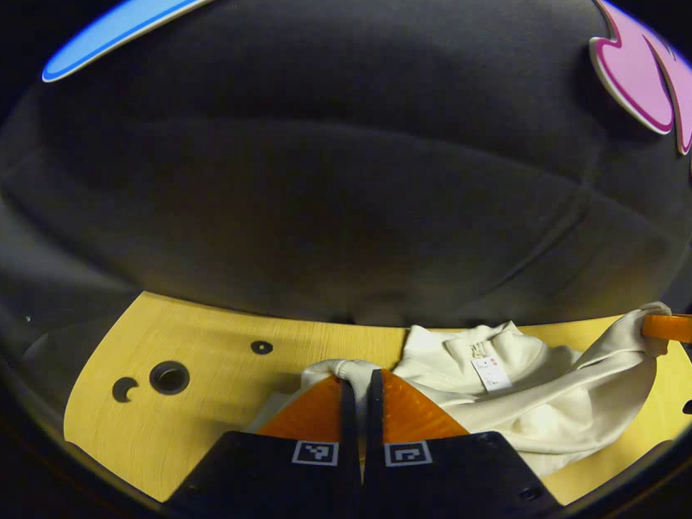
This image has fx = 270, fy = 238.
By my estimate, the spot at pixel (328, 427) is 8 cm from the camera.
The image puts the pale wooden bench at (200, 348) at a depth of 26 cm.
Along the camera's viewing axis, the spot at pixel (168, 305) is 31 cm out.
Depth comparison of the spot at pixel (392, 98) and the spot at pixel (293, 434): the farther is the spot at pixel (392, 98).
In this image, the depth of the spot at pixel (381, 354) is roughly 28 cm.
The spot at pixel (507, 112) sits 11 cm from the camera.
